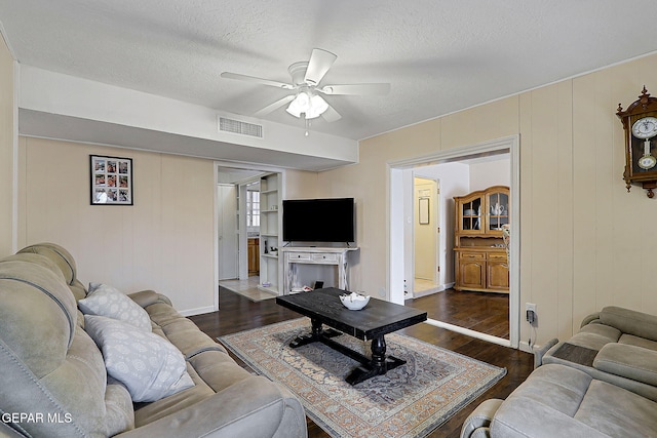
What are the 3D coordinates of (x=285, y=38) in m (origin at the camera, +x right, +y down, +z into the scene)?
(-0.28, -1.17, 2.07)

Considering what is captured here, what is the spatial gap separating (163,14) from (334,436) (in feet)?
8.57

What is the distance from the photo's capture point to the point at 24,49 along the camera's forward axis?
2.20 metres

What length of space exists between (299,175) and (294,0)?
3701 mm

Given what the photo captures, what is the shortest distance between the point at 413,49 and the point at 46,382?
2.50m

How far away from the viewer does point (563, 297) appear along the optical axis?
2.74 metres

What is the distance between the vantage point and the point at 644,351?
5.24 ft

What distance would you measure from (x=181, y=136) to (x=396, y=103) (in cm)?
221

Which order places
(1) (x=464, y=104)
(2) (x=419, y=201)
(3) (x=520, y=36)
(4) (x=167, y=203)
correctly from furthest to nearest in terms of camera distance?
(2) (x=419, y=201) → (4) (x=167, y=203) → (1) (x=464, y=104) → (3) (x=520, y=36)

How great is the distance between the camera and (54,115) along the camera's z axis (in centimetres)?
257

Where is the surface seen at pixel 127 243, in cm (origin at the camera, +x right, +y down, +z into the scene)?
(-235, 29, 374)

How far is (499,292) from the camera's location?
17.4 feet

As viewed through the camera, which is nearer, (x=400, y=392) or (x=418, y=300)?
(x=400, y=392)

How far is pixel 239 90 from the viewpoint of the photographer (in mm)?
2869

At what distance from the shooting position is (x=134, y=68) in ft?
8.08

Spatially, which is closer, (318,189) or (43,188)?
(43,188)

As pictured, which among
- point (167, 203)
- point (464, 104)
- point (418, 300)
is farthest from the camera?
point (418, 300)

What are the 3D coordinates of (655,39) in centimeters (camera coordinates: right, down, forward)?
(217, -119, 212)

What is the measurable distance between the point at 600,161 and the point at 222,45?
2.99 m

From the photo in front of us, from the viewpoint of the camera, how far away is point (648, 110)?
88.7 inches

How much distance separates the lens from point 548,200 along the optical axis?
282cm

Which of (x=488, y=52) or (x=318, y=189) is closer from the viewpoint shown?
(x=488, y=52)

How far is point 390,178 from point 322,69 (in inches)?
95.8
